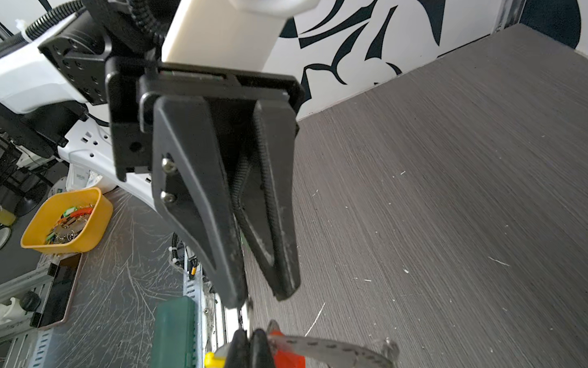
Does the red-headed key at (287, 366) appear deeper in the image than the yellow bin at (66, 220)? no
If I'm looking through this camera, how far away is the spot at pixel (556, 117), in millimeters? 545 mm
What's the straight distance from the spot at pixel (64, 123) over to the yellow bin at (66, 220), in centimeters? 51.3 cm
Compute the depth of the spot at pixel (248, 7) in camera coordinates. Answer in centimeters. 9.7 cm
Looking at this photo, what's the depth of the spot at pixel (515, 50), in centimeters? 65.7 cm
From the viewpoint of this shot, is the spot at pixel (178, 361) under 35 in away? yes
